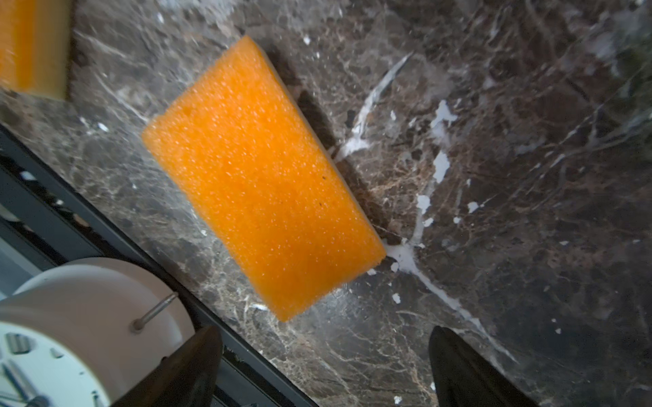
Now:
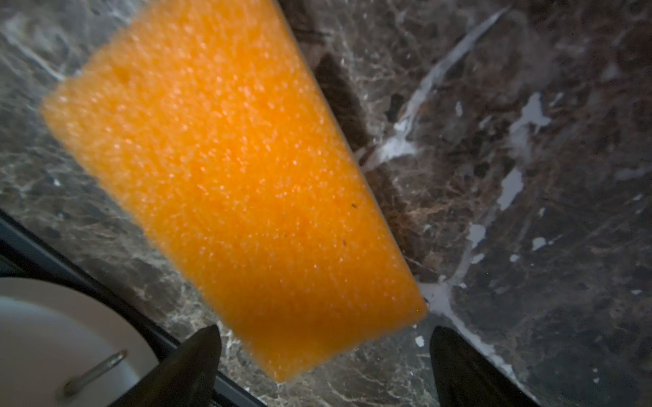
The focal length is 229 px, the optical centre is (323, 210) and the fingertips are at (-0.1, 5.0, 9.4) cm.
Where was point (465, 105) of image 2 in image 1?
[396, 112]
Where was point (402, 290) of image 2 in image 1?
[364, 237]
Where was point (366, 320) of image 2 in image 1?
[342, 264]
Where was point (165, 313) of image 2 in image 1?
[199, 283]
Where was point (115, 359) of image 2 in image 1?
[169, 297]
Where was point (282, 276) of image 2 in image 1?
[280, 232]
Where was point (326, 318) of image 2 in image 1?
[313, 264]
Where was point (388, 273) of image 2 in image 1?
[353, 224]
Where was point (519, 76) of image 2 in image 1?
[428, 91]
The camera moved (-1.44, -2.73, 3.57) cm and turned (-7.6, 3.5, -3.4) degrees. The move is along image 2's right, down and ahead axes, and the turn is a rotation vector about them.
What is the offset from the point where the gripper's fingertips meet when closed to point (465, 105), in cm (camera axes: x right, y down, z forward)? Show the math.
Match in image 1: (396, 112)
Lens distortion: small
Without the rotation = (396, 112) rotated by (7.6, -3.5, 3.4) degrees = (392, 80)
Disparity in x = 392 - 465 = -73 px
Pixels from centre = 392 - 323 = 69 px
Depth = (focal length × move right - pixels from centre × move ahead) / disparity = (229 × (-1.44) - 69 × 3.57) / (-73) = (-329.76 - 246.33) / (-73) = -576.09 / (-73) = 7.9 cm
Right of the camera ≈ 4.9 cm
Down from the camera ≈ -3.4 cm
Offset = (right, down, depth) - fingertips = (4.9, -3.4, 7.9) - (-0.1, 5.0, 9.4) = (5.0, -8.4, -1.5) cm
Between the fingers? no
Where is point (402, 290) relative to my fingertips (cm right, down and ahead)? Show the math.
Match in image 1: (364, 237)
Lens distortion: small
Without the rotation = (364, 237) rotated by (7.6, -3.5, 3.4) degrees = (349, 208)
Disparity in y = 208 - 290 = -82 px
Pixels from centre = 208 - 210 = -2 px
Depth = (focal length × move down - pixels from centre × move ahead) / disparity = (229 × (-2.73) - (-2) × 3.57) / (-82) = (-625.17 - (-7.14)) / (-82) = -618.03 / (-82) = 7.5 cm
Right of the camera = (x - centre x) × depth / focal length = (402 - 323) × 7.5 / 229 = 2.6 cm
Down from the camera = (y - centre y) × depth / focal length = (290 - 210) × 7.5 / 229 = 2.6 cm
Offset = (right, down, depth) - fingertips = (2.6, 2.6, 7.5) - (-0.1, 5.0, 9.4) = (2.7, -2.4, -1.9) cm
Between the fingers? no
